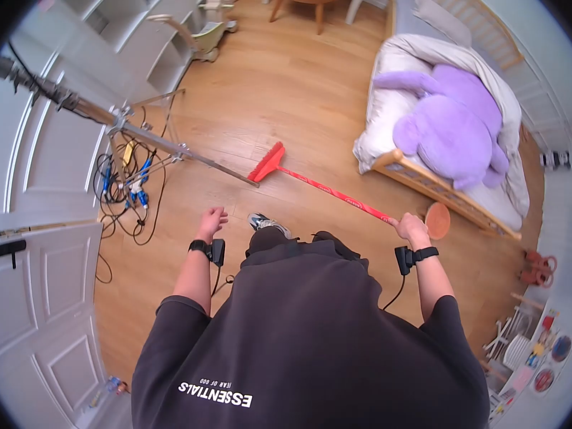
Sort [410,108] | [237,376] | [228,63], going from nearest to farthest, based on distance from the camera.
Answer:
[237,376], [410,108], [228,63]

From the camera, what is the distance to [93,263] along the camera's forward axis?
131.2 cm

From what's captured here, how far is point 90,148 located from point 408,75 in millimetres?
2135

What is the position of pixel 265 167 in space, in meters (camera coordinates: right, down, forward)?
(-0.121, -0.284, 1.300)

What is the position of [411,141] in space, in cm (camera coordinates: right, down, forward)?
(63.3, -37.6, 94.4)

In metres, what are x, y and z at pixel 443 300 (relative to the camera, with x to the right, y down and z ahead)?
(0.271, 0.144, 0.285)

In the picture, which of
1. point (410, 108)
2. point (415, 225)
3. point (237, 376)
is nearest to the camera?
point (237, 376)

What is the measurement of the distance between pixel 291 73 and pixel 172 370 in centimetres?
176.2

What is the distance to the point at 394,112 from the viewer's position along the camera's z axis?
1037 mm

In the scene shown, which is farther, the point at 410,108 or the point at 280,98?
the point at 280,98

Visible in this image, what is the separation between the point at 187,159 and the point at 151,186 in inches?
13.70

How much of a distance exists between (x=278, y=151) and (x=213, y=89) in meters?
0.739

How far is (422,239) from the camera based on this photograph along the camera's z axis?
17.48 inches

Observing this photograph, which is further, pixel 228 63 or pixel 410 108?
pixel 228 63

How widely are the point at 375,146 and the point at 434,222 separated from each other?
30.73 inches

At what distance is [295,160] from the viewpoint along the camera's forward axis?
1.455m

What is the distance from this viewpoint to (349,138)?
1.520m

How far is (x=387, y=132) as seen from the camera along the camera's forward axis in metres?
1.043

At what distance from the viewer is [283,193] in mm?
1465

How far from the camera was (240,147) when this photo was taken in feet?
4.704

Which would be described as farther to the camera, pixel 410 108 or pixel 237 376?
pixel 410 108

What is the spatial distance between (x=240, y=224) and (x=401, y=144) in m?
1.048

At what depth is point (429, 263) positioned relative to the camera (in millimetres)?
410
